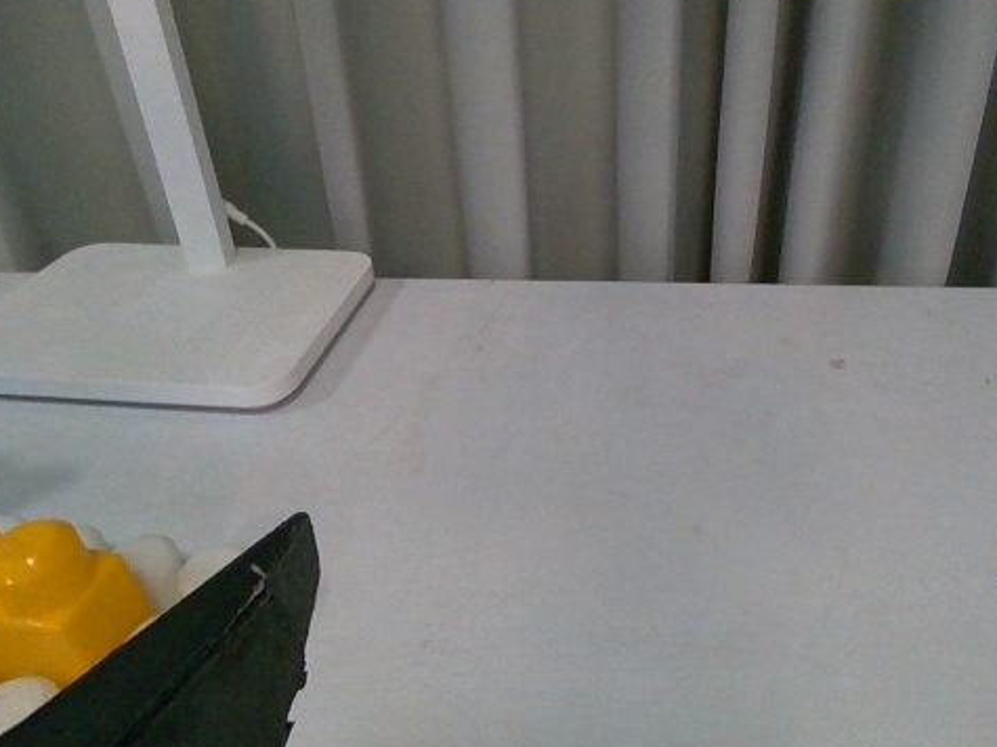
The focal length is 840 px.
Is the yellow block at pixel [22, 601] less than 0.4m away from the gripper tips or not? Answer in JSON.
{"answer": true}
